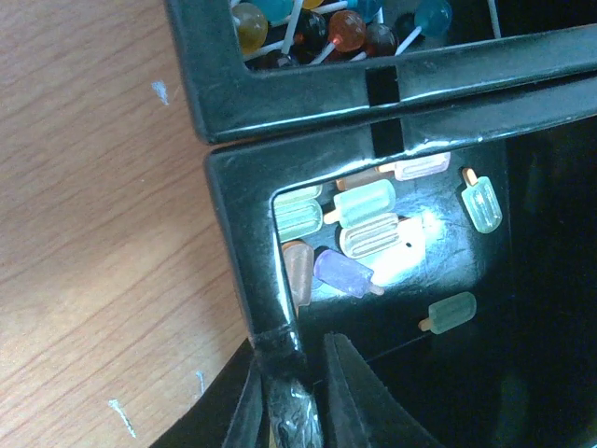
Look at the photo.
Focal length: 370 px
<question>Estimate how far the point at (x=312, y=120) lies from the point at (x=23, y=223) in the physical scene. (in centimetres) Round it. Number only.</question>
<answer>11</answer>
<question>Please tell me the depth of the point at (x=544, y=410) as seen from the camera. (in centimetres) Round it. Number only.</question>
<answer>13</answer>
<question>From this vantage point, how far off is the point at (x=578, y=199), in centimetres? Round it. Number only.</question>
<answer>16</answer>
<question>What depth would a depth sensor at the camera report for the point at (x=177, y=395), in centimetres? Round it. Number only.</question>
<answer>14</answer>
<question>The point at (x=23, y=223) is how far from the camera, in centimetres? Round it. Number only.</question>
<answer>12</answer>
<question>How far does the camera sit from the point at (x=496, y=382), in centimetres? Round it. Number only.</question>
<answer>15</answer>
